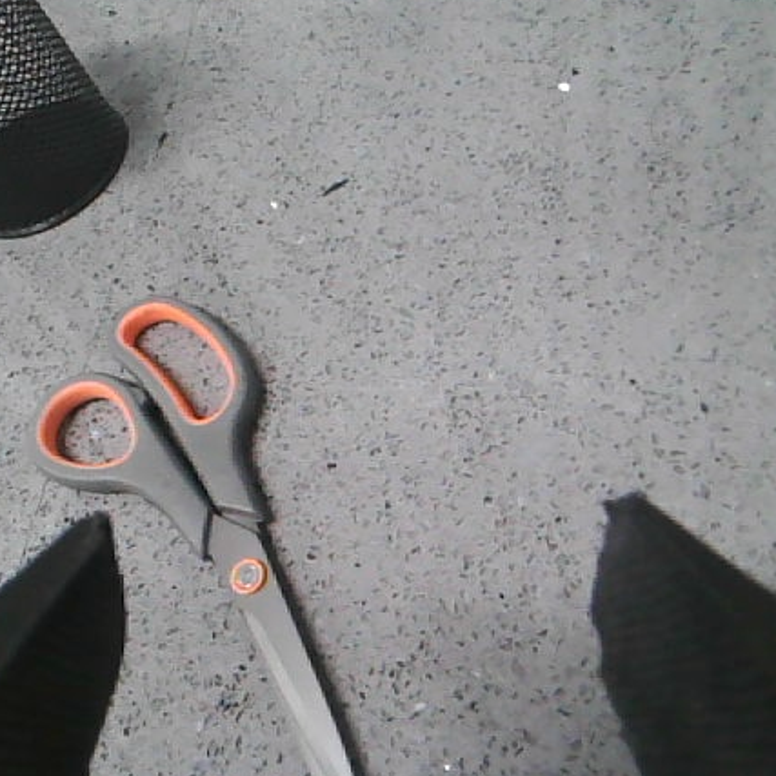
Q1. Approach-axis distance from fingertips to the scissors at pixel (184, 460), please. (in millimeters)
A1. 163 mm

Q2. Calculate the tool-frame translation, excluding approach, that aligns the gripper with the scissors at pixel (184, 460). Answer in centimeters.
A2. 5.8 cm to the left, 7.3 cm down

